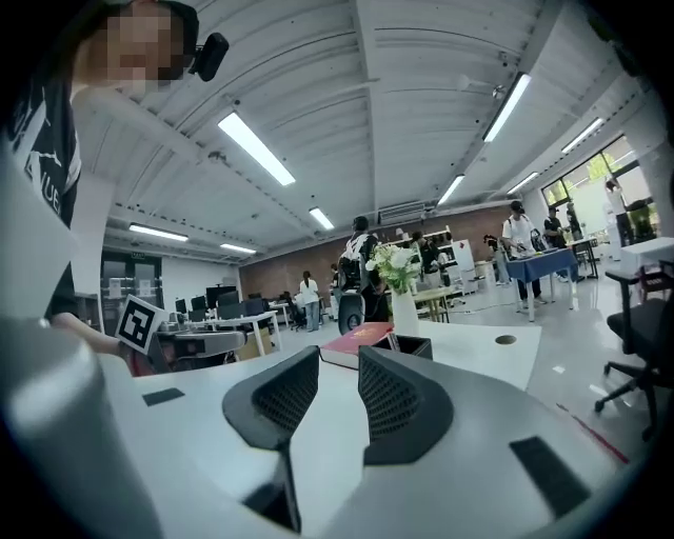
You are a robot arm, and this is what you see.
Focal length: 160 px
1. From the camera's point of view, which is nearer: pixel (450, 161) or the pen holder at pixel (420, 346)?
the pen holder at pixel (420, 346)
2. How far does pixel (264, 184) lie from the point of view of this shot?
about 2.38 m
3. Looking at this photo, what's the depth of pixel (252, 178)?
about 2.15 m
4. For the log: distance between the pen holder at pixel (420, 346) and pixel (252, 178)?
about 2.90 m
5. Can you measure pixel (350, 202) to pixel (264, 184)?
about 1.99 m
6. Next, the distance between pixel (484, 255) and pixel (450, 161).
about 2.93 m
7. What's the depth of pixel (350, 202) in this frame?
about 3.64 m
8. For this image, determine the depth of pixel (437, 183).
about 3.25 m
